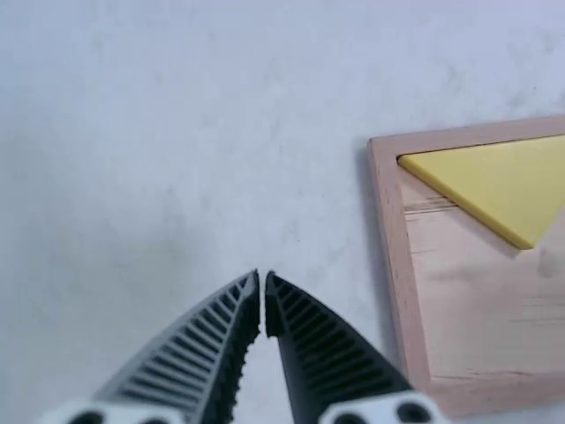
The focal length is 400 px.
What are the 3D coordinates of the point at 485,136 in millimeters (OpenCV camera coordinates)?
(91, -31, 174)

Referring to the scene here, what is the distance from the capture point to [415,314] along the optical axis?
0.164 metres

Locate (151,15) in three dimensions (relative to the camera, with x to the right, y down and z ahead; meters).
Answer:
(-0.057, -0.089, 0.187)

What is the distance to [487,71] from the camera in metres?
0.182

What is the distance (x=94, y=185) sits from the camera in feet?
0.581

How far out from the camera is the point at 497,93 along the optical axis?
7.12 inches

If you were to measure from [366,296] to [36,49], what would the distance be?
0.605 ft

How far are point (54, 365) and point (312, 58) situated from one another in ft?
0.569

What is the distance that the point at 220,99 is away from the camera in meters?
0.182

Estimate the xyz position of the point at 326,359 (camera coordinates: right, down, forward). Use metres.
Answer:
(0.013, 0.037, 0.097)

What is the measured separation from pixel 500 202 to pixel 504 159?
1.9 cm

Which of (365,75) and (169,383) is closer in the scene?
(169,383)

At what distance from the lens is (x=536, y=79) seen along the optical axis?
0.182 meters

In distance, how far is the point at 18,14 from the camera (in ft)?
0.611

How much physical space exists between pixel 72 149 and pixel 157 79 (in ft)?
0.161

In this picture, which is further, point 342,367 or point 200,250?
point 200,250

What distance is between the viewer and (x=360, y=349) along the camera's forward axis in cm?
9.9

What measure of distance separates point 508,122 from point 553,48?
4.5 cm

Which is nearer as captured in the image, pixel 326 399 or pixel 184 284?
pixel 326 399

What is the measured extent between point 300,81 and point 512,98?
0.095 metres

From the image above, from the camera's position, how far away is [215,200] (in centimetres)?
17.6
